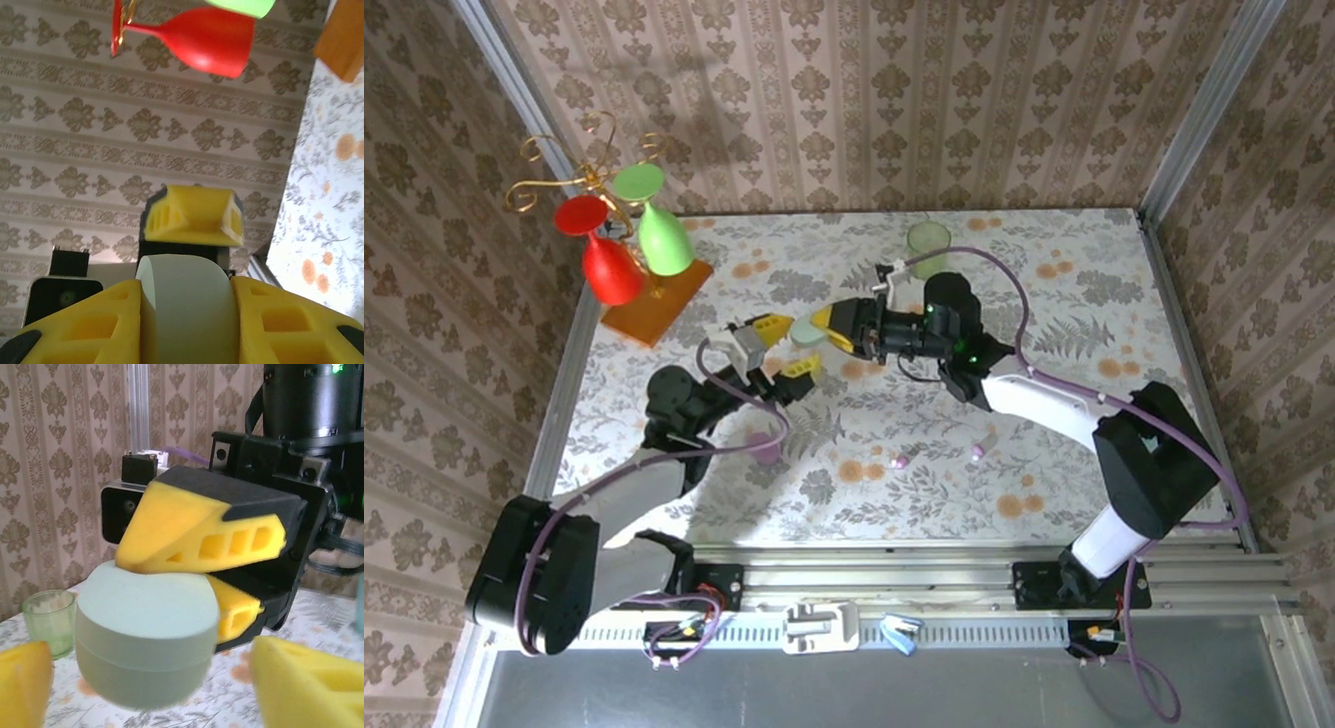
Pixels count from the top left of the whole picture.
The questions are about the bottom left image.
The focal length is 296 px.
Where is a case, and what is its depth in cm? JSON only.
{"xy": [146, 632], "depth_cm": 7.7}
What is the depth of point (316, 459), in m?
0.128
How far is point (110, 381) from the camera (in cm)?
76.7
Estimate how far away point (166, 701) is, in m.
0.081
